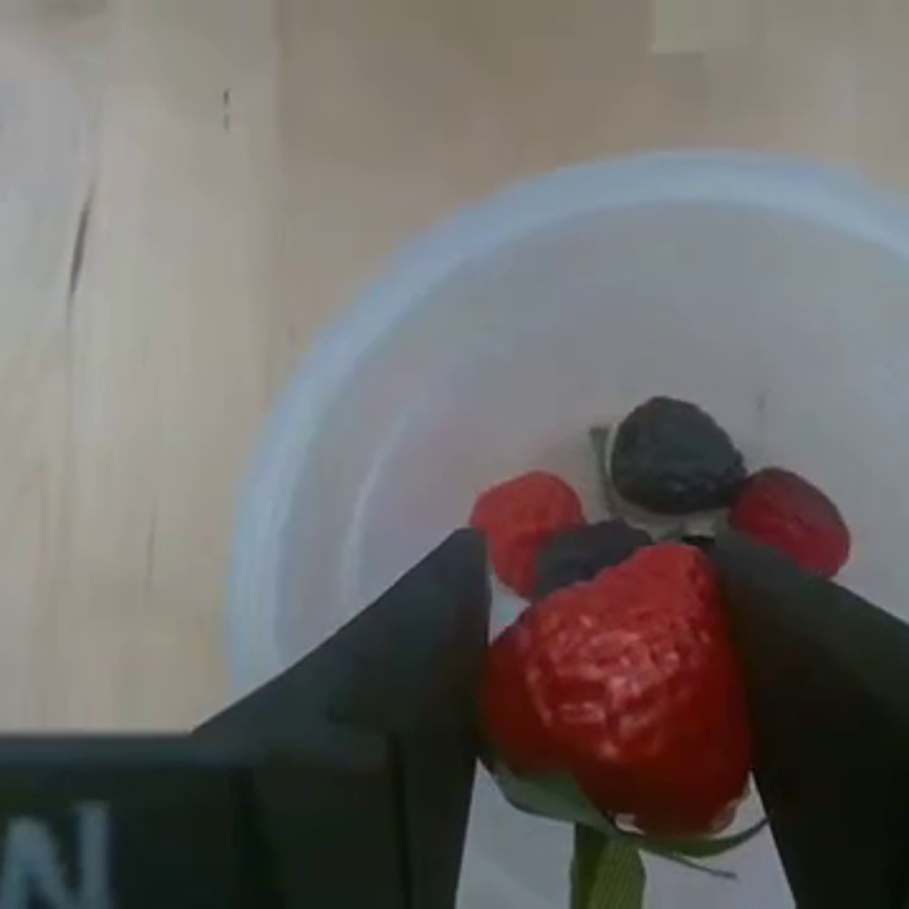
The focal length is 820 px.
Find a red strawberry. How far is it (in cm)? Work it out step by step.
Position in the image: (786, 516)
Edge pixels: (743, 487), (849, 550)
Size in pixels = √((849 − 743)² + (550 − 487)²) = 123 px
Actual size ≈ 2.3 cm
Distance from the camera = focal length × actual size / size in pixels = 820 × 2.3 / 123 = 15.3 cm
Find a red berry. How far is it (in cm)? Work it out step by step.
Position in the image: (612, 695)
Edge pixels: (582, 584), (646, 831)
Size in pixels = √((646 − 582)² + (831 − 584)²) = 255 px
Actual size ≈ 2.7 cm
Distance from the camera = focal length × actual size / size in pixels = 820 × 2.7 / 255 = 8.7 cm
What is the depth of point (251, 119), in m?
0.198
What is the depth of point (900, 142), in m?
0.182
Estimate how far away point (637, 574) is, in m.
0.094
